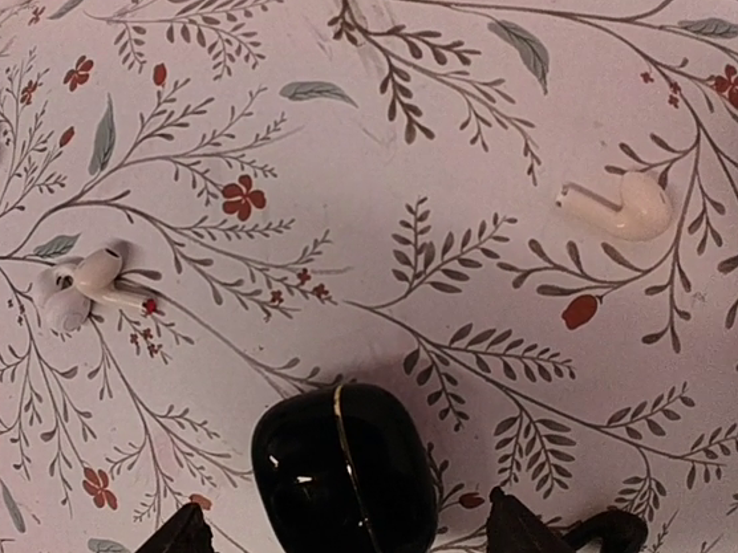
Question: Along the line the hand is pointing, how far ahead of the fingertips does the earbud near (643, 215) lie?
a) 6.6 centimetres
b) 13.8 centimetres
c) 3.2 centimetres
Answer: c

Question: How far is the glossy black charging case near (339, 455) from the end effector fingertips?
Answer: 1.7 centimetres.

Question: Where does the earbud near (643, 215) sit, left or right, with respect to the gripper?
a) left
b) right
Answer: b

